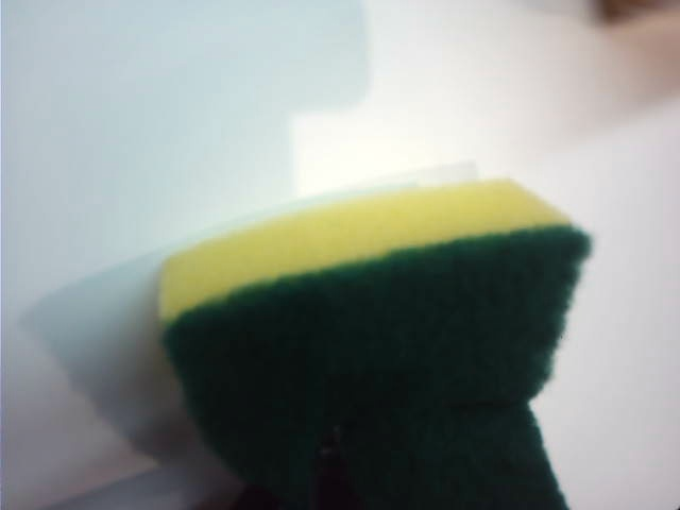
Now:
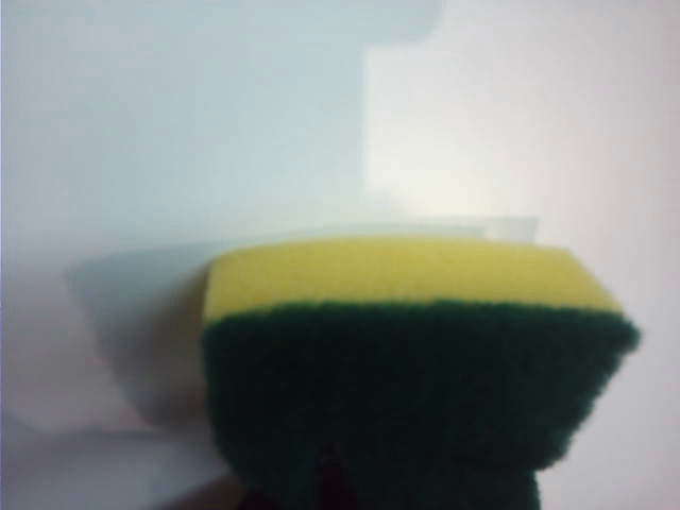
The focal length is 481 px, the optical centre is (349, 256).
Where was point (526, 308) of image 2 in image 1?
moved
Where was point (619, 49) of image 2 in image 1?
out of view
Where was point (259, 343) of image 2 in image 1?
moved
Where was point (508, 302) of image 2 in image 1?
moved
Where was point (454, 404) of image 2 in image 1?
moved
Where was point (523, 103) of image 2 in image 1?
out of view
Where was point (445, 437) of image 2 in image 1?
moved
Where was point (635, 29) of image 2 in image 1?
out of view
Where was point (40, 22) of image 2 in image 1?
out of view
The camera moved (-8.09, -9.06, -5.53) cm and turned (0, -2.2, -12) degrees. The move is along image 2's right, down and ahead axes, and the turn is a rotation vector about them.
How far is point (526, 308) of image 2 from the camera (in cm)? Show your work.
Same point in image 1: it moved, so can't triangulate
Depth by eye: about 7.8 cm
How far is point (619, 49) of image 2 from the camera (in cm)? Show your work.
Same point in image 1: out of view, so can't triangulate
Depth by eye: about 9.2 cm
